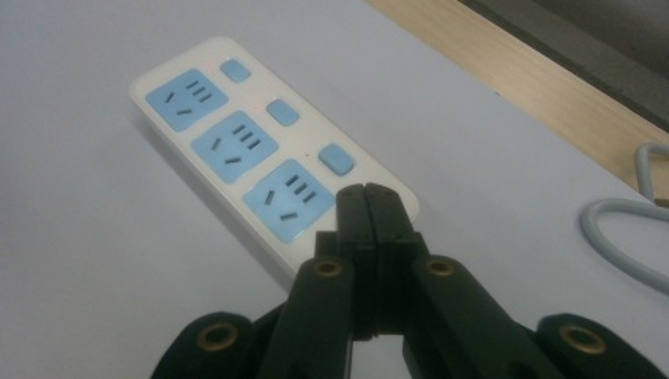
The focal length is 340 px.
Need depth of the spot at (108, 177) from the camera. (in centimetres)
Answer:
Roughly 19.7 centimetres.
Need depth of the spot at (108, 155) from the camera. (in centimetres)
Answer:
Roughly 20.3 centimetres.
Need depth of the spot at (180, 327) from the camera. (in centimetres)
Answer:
Roughly 16.6 centimetres.
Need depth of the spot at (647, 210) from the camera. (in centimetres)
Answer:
Roughly 21.1 centimetres.
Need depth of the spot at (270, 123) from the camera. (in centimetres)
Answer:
Roughly 18.7 centimetres.
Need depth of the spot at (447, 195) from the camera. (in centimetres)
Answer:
Roughly 21.0 centimetres.
